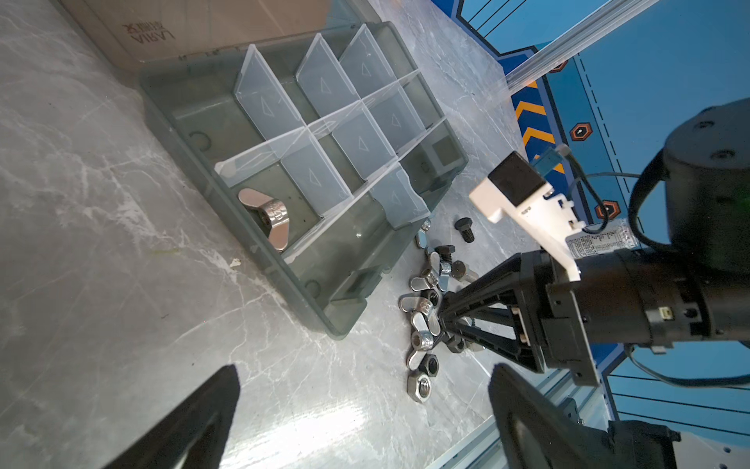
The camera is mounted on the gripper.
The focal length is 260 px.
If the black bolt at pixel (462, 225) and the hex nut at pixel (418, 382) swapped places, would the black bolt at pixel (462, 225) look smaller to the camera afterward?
No.

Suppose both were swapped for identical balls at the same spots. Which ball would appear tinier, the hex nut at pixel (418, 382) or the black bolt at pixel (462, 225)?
The black bolt.

